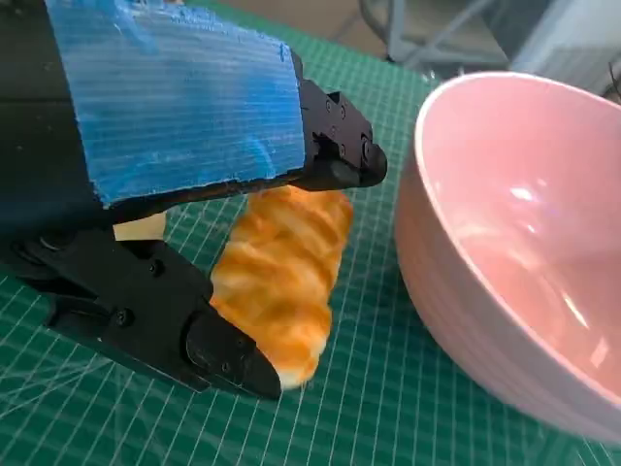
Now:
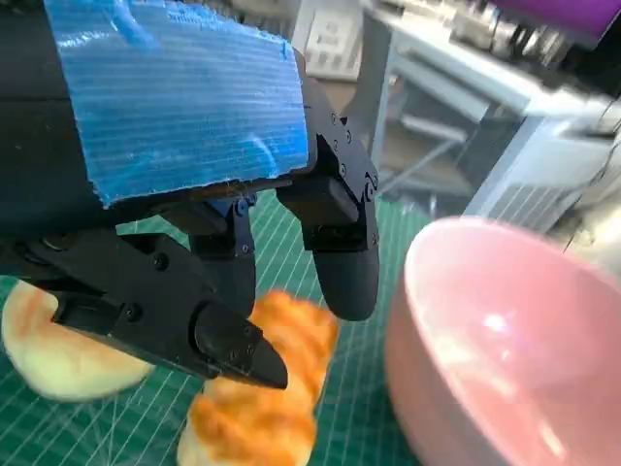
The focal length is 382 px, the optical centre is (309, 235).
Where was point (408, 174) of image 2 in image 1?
[432, 45]
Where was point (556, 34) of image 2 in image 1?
out of view
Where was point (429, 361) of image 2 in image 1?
[439, 233]
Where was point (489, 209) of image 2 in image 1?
hidden
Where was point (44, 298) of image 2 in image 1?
hidden
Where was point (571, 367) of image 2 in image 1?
[604, 236]
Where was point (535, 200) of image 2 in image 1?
[580, 64]
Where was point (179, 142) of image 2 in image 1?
on the gripper
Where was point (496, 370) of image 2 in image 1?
[520, 244]
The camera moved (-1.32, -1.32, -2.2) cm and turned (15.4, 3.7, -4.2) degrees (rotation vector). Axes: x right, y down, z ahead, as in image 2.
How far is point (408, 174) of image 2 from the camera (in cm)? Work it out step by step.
In image 1: (432, 45)
Lens distortion: small
With the camera's turn undone = (432, 45) rotated by (-15.4, -3.7, 4.2) degrees = (405, 170)
Parallax in y = 170 - 174 = -4 px, too small to triangulate
Depth by eye ≈ 121.4 cm
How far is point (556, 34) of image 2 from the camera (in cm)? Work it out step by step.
In image 1: out of view, so can't triangulate
Depth by eye ≈ 143.3 cm
